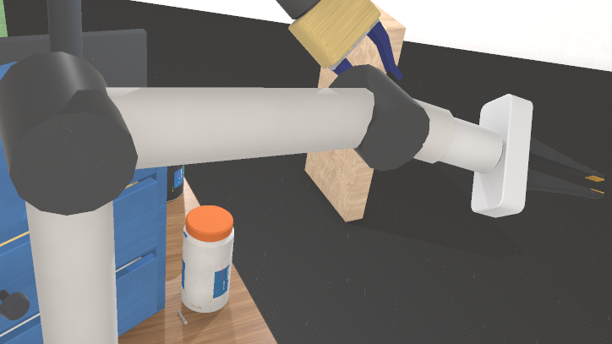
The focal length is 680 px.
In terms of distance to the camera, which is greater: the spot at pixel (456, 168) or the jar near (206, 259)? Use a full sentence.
Of the spot at pixel (456, 168) and the jar near (206, 259), the camera is farther from the spot at pixel (456, 168).

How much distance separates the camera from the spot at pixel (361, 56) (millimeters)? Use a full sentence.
The camera is separated from the spot at pixel (361, 56) by 2200 millimeters.

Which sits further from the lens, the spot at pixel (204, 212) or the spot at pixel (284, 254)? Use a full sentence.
Between the spot at pixel (204, 212) and the spot at pixel (284, 254), the one that lies farther from the camera is the spot at pixel (284, 254).

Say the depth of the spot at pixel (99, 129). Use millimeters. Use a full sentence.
The spot at pixel (99, 129) appears at a camera distance of 389 millimeters.

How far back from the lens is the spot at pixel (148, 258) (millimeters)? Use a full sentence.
The range from the camera to the spot at pixel (148, 258) is 824 millimeters.

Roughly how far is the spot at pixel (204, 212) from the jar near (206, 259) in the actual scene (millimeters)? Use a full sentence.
The direct distance between the spot at pixel (204, 212) and the jar near (206, 259) works out to 59 millimeters.

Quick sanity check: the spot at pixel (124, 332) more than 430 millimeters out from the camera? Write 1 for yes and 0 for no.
1

